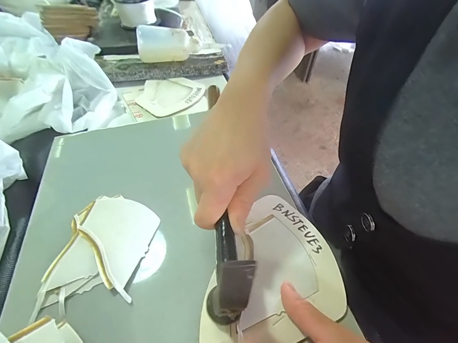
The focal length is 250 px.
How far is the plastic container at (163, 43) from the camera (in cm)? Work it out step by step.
Edges: (137, 43), (189, 43)
Physical span ≈ 10.4 cm
Apparent span = 189 − 137 = 52 px
Depth = focal length × physical span ÷ apparent span = 250 × 10.4 ÷ 52 = 50.0 cm
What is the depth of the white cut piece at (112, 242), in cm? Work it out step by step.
Edges: (139, 202), (108, 288)
Physical span ≈ 9.5 cm
Apparent span = √((139 − 108)² + (288 − 202)²) = 91 px
Depth = focal length × physical span ÷ apparent span = 250 × 9.5 ÷ 91 = 26.1 cm
